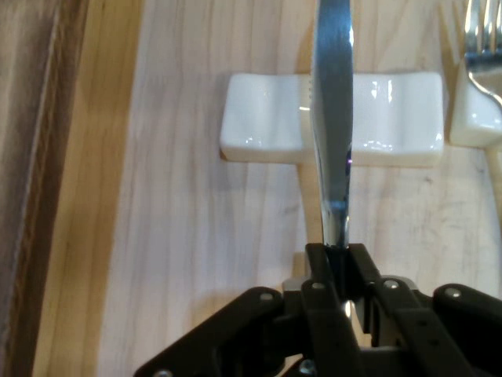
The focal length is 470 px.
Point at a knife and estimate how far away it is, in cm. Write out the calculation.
Location: (332, 118)
Edges: (312, 123), (352, 124)
Size in the image = sqrt((352 - 312)**2 + (124 - 123)**2) = 40 px
Real size ~ 1.4 cm
Distance = focal length * real size / size in the image = 470 * 1.4 / 40 = 16.4 cm
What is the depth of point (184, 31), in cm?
28.3
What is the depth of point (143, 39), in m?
0.286
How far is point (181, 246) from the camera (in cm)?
25.2
